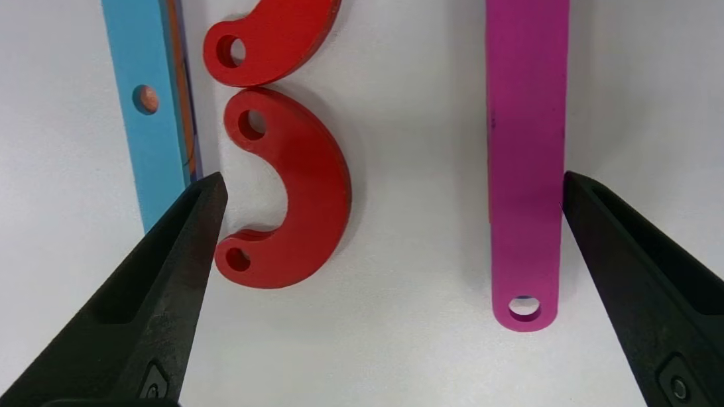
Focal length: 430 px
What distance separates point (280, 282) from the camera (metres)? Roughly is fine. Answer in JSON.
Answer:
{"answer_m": 0.16}
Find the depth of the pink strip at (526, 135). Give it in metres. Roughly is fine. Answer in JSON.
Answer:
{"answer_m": 0.12}
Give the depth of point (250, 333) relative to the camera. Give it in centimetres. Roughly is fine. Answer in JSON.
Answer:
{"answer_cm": 18}
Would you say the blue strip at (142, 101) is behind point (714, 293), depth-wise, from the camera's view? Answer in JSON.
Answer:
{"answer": true}
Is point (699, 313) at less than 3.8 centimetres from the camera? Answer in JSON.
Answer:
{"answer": false}
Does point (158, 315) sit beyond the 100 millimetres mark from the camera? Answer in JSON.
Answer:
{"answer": false}
